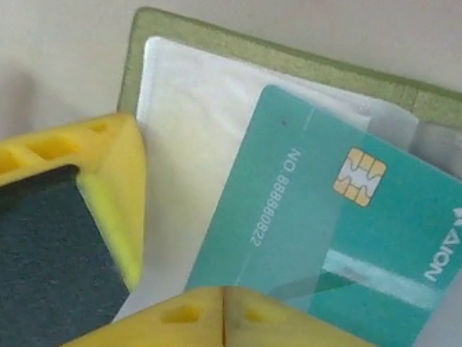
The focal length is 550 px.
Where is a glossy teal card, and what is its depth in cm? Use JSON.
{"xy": [337, 223], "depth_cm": 13.7}
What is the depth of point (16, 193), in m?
0.098
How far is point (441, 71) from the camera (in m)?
0.119
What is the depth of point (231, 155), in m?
0.161
